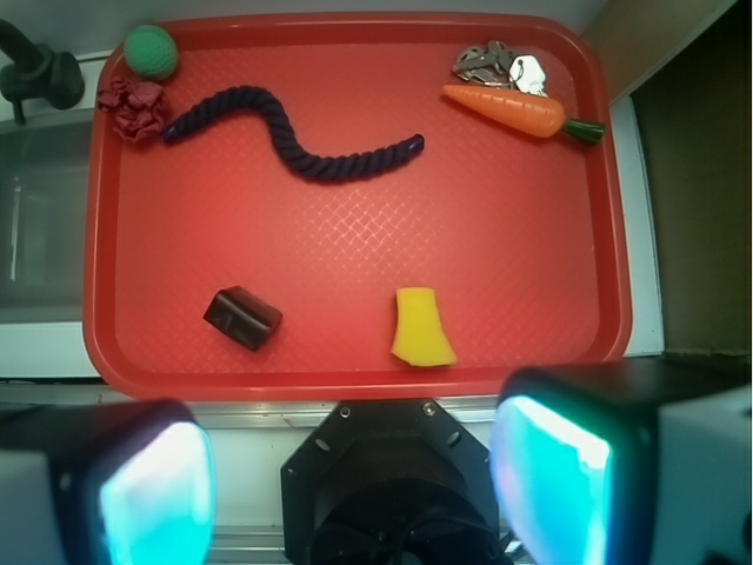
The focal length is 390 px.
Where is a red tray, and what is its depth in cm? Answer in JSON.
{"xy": [354, 380], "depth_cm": 27.7}
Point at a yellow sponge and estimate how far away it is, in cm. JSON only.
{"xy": [420, 328], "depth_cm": 28.1}
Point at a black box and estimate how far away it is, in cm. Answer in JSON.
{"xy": [242, 317], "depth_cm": 24.9}
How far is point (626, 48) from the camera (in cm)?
27.0
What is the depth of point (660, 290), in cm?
30.6
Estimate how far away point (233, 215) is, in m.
0.30
